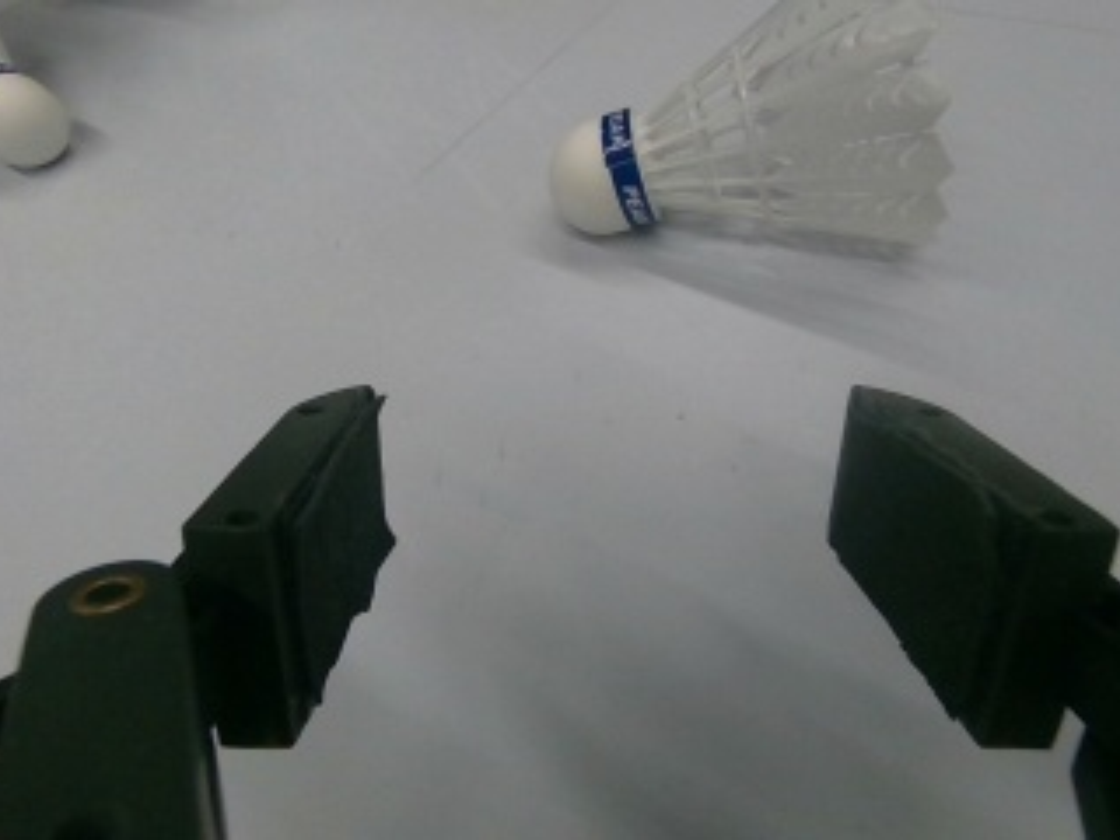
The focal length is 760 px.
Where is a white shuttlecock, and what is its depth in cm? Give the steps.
Position in the image: (789, 145)
Endpoints: (593, 122), (936, 122)
Apparent size = 936 - 593 = 343 px
Physical size ≈ 6.8 cm
Depth = focal length · physical size / apparent size = 760 · 6.8 / 343 = 15.1 cm
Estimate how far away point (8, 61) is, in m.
0.23
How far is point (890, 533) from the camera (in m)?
0.09
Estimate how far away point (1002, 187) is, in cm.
17.8
